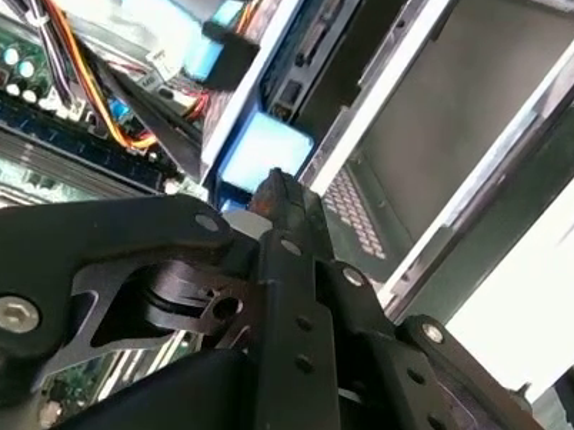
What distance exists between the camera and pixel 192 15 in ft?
0.406

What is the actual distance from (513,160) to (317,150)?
0.203ft

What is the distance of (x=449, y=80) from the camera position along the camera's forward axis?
0.280m

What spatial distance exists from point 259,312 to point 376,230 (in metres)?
0.178

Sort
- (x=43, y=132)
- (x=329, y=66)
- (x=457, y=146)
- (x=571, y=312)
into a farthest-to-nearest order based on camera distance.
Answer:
(x=571, y=312) → (x=43, y=132) → (x=457, y=146) → (x=329, y=66)

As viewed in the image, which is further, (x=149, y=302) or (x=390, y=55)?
(x=390, y=55)

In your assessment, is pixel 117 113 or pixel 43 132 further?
pixel 43 132

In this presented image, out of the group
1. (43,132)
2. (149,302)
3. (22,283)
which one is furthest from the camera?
(43,132)

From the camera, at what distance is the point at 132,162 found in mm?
319

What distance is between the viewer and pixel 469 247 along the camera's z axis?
0.194 meters

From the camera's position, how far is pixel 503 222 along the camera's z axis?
190 millimetres

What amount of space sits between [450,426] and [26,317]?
0.063 metres

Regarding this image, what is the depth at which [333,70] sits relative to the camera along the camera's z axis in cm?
18.4

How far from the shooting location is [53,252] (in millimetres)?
82

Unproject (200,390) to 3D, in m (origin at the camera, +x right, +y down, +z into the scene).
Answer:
(-0.012, 0.025, 0.077)

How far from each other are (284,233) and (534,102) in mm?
99

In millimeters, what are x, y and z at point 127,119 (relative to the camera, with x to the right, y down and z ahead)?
(-83, -50, 291)

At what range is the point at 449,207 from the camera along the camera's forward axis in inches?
7.61

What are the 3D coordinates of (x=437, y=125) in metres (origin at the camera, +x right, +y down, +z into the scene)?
(0.070, -0.042, 0.272)

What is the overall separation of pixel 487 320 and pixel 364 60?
0.318 m

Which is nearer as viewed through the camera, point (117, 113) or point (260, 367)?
point (260, 367)

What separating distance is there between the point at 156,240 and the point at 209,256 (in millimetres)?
13

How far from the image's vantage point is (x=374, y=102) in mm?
187
